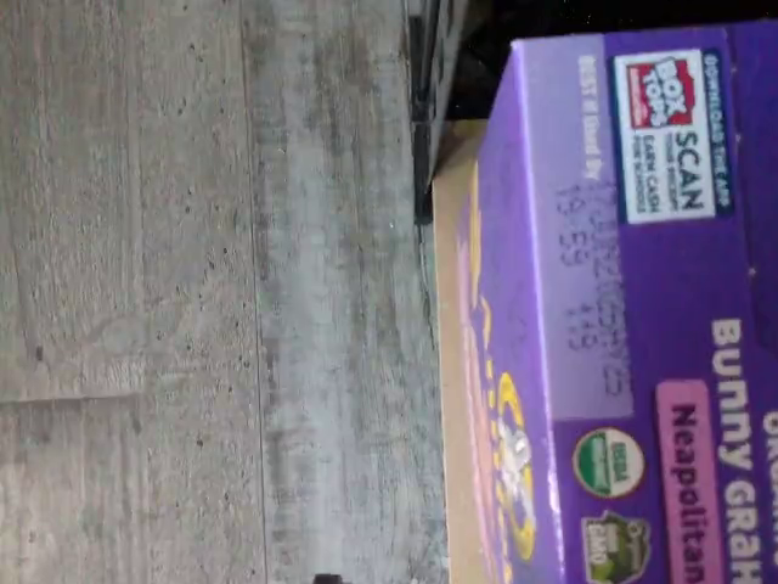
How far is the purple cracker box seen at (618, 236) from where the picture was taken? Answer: It's roughly 10.7 centimetres from the lens.
